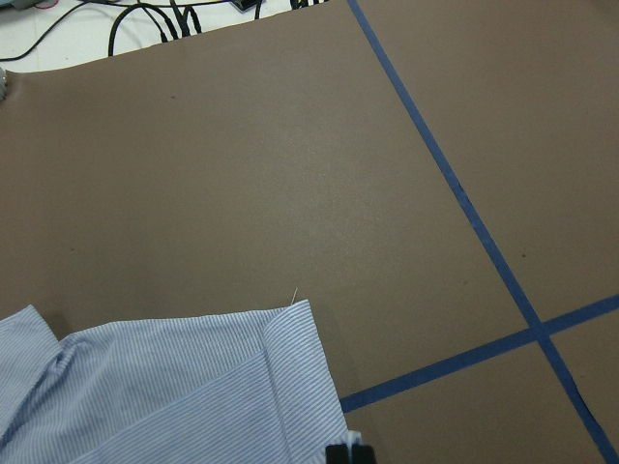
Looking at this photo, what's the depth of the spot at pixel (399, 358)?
Around 32 cm.

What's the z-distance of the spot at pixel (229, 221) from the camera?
Around 38 cm.

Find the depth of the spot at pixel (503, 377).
Around 32 cm.

